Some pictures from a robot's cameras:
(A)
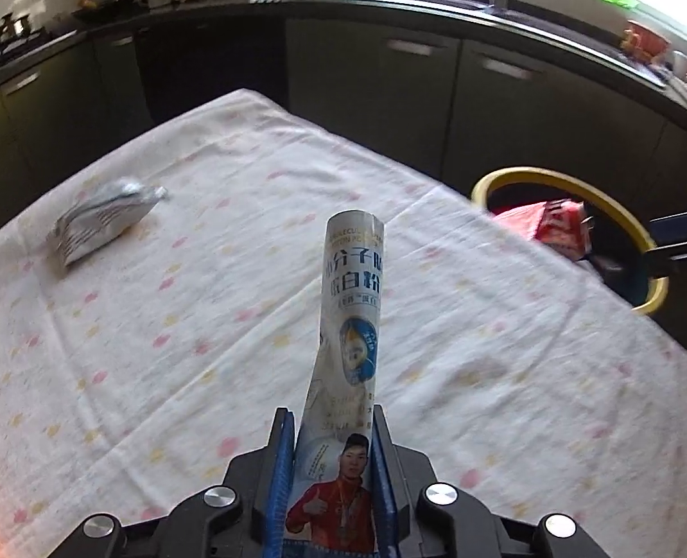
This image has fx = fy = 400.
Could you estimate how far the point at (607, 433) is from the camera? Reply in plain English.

It's about 16.5 cm away.

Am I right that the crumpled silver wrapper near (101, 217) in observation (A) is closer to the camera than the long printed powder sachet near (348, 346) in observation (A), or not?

No.

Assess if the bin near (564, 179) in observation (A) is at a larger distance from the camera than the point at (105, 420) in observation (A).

Yes.

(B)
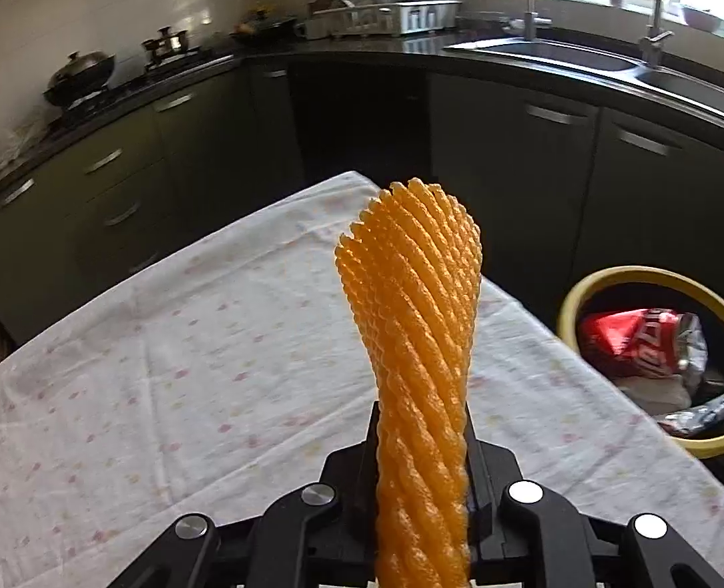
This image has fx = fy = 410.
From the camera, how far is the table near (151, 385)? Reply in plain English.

It's about 29.5 cm away.

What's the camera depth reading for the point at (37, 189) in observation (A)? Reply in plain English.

Depth: 109.4 cm.

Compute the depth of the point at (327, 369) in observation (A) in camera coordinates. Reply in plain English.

Estimated at 10.6 cm.

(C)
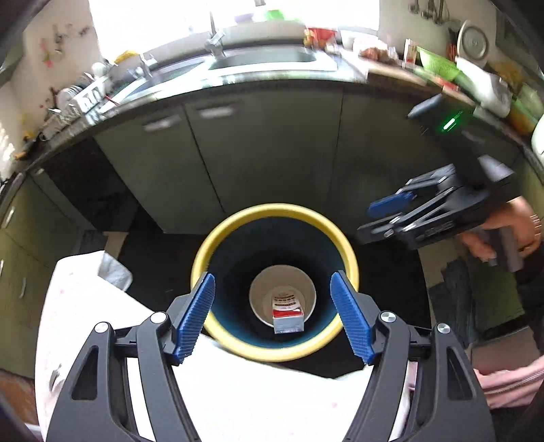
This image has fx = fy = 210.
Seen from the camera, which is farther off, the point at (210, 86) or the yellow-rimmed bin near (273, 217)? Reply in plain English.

That would be the point at (210, 86).

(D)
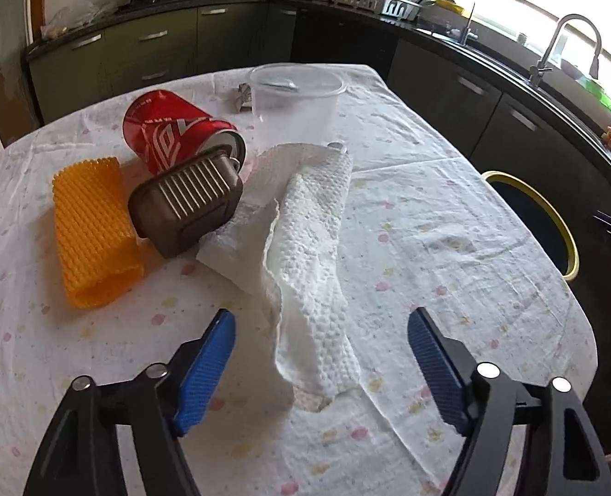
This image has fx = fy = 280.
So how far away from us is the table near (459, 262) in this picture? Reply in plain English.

Approximately 20.7 cm.

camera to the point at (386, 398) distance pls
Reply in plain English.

Estimated at 14.0 cm.

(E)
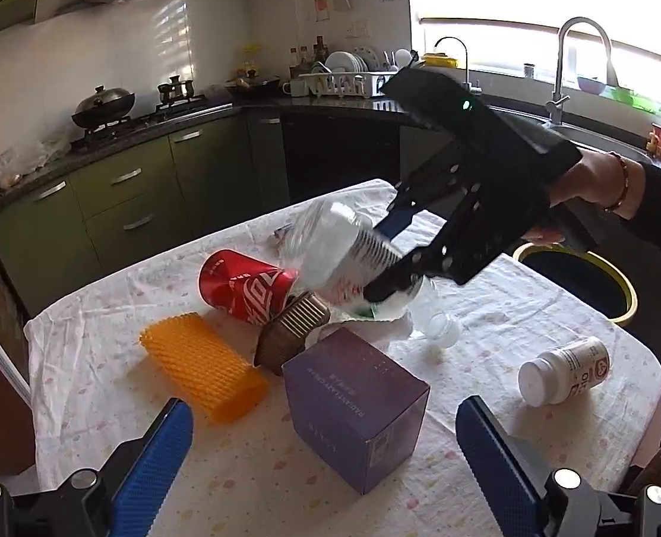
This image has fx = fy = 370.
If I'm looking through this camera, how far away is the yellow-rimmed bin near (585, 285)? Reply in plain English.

I'd estimate 56.1 cm.

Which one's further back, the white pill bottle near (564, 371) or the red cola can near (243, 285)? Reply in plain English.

Looks like the red cola can.

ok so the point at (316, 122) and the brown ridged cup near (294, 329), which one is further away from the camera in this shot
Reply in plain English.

Looks like the point at (316, 122).

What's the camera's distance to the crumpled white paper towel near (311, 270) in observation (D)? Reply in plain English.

It's about 13.3 cm away.

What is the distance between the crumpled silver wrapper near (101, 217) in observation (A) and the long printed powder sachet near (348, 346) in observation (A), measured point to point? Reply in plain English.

23.2 cm or so.

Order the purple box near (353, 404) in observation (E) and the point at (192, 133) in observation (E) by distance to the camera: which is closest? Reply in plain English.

the purple box near (353, 404) in observation (E)

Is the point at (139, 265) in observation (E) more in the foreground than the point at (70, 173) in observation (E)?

Yes.

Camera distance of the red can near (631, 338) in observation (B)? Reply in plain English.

The camera is 32.3 cm from the red can near (631, 338) in observation (B).

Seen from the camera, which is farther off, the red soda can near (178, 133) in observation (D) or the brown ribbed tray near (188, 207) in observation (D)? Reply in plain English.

I'd go with the red soda can.

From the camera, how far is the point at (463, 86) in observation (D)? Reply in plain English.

Depth: 63.8 cm.

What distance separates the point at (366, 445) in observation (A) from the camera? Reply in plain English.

It's roughly 9.1 cm from the lens.

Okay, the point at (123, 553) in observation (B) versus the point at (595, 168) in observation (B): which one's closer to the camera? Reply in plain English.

The point at (123, 553) in observation (B).

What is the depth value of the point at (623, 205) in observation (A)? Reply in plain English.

It's 63.6 cm away.

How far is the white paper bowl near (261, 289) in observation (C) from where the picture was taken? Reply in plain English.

Approximately 41.4 cm.

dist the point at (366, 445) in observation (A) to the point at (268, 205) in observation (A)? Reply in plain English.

22.1 cm

